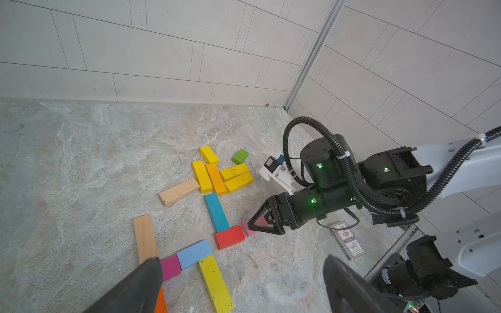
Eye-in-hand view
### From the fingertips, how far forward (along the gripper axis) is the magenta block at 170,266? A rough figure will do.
13 centimetres

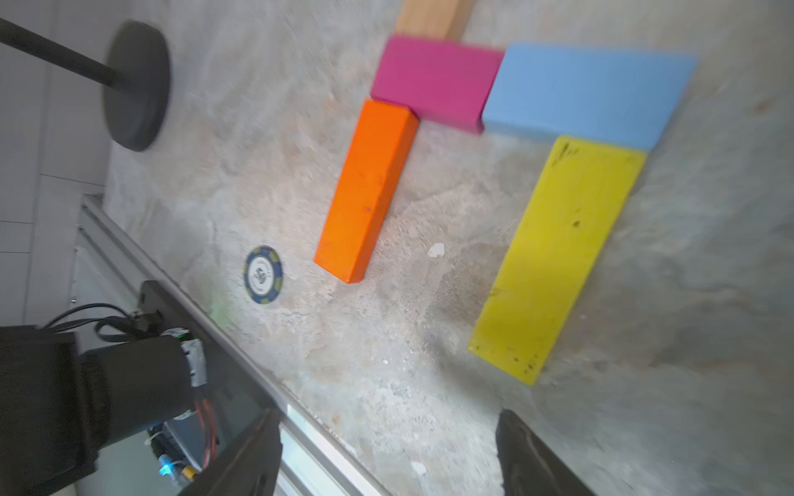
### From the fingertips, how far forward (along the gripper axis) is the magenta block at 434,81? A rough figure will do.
9 centimetres

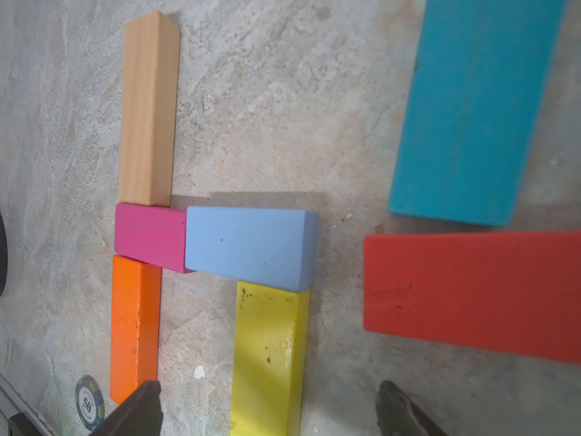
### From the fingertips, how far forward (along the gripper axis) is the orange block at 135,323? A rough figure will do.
5 centimetres

